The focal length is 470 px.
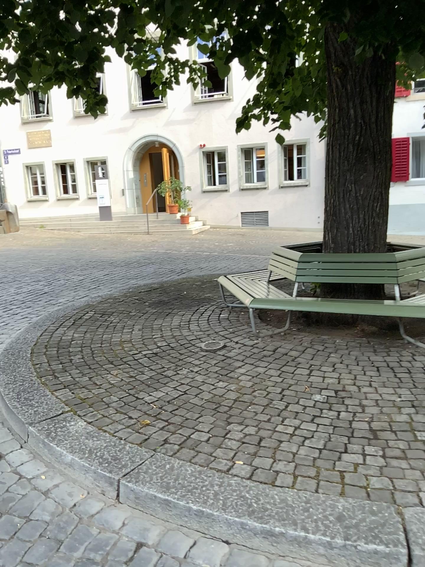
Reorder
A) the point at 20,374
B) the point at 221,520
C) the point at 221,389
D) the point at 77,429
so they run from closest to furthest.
1. the point at 221,520
2. the point at 77,429
3. the point at 221,389
4. the point at 20,374

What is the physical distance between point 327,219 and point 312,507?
322cm

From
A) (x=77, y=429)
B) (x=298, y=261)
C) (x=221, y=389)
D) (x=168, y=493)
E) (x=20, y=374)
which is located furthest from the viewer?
(x=298, y=261)

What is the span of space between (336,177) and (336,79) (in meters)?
0.89

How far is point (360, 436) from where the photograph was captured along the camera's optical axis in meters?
2.50

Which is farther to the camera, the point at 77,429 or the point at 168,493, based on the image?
the point at 77,429

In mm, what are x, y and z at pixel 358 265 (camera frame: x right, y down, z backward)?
(1284, -142, -4160)

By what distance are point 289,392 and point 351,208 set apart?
2.15 m

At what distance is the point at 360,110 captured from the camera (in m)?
4.30

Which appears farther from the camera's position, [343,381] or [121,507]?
[343,381]

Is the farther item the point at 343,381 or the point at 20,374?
the point at 20,374

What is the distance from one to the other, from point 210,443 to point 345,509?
79 cm

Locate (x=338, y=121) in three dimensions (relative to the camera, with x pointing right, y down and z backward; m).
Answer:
(1.17, -1.50, -4.41)

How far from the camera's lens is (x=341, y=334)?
4.18 metres

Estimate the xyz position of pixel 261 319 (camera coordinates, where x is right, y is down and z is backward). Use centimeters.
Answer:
(48, 38, -476)

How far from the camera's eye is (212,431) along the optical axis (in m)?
2.59

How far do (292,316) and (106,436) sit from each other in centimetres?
262

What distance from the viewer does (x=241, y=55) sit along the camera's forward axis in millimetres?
4461

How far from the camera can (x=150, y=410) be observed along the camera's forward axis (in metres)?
2.88

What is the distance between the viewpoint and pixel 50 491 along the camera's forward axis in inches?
89.0

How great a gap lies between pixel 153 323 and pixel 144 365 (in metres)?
1.20

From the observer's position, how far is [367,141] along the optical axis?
4340 millimetres

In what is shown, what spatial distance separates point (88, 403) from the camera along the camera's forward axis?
9.82ft
